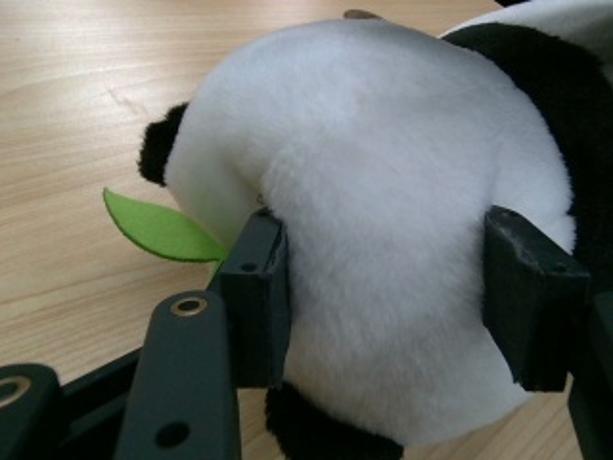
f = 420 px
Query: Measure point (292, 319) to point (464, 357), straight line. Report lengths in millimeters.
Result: 40 mm
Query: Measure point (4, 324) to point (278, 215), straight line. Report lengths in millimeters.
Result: 123 mm
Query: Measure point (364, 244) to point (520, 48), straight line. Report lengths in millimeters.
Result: 88 mm
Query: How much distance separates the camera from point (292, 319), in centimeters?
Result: 9.3 cm
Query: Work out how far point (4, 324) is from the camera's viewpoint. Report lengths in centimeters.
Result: 15.5 cm
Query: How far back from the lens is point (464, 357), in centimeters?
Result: 9.0 cm
